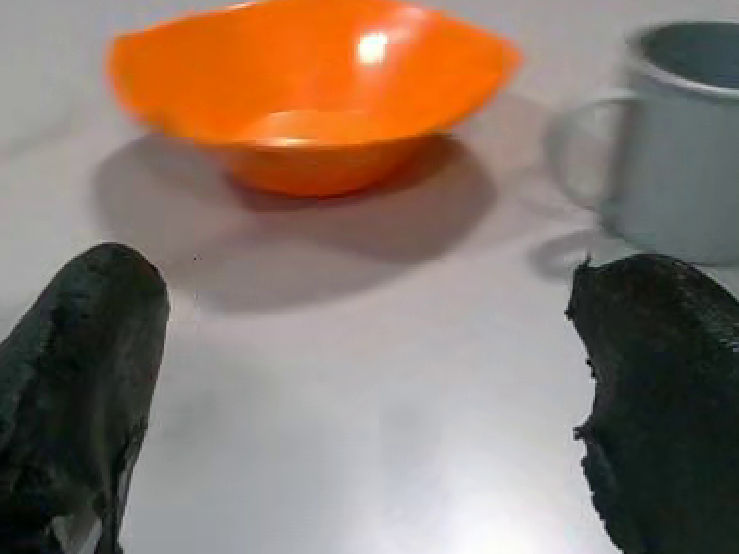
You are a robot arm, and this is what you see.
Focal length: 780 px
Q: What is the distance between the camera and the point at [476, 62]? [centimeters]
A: 38.2 cm.
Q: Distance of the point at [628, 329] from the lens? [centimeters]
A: 9.0 cm.
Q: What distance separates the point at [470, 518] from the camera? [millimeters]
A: 245 mm.
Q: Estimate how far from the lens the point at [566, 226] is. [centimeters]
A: 36.4 cm.
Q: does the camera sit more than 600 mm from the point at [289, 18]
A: No.
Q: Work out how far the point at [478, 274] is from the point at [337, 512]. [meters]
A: 0.130 m.
